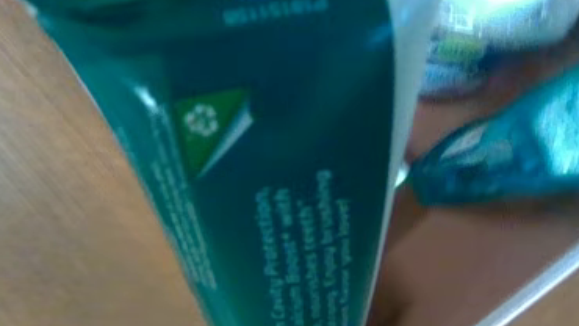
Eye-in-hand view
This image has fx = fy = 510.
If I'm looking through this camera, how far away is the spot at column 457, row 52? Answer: 213 mm
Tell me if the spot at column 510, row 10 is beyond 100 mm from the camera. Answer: yes
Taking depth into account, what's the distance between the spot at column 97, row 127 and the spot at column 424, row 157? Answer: 183 mm
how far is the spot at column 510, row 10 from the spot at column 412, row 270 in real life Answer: 154 mm
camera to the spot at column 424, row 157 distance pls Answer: 275 mm
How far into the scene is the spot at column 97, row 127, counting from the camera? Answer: 289 mm
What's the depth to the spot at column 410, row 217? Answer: 289 mm
